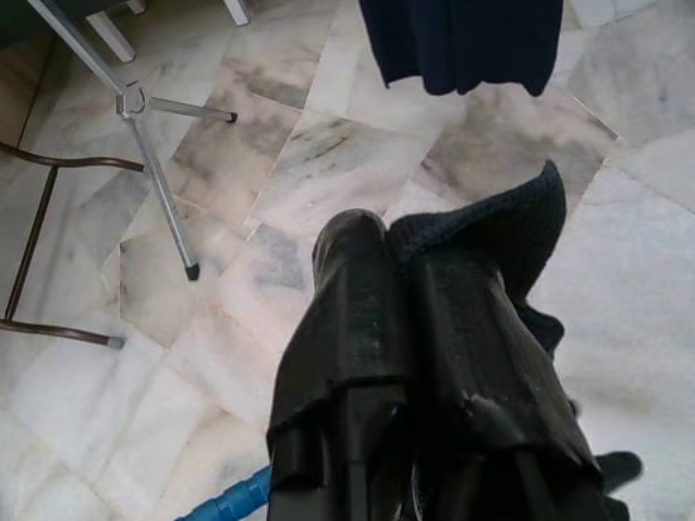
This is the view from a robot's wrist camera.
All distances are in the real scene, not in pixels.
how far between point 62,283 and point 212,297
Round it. About 42 centimetres.
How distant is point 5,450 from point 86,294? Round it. About 35 centimetres.
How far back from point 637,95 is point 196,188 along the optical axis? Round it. About 22 centimetres.
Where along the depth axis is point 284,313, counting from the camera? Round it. About 97 centimetres.
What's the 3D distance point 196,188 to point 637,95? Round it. About 93 centimetres.
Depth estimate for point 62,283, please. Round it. About 117 centimetres.
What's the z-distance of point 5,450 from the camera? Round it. About 101 centimetres.
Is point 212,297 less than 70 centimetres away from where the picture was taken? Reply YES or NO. NO.
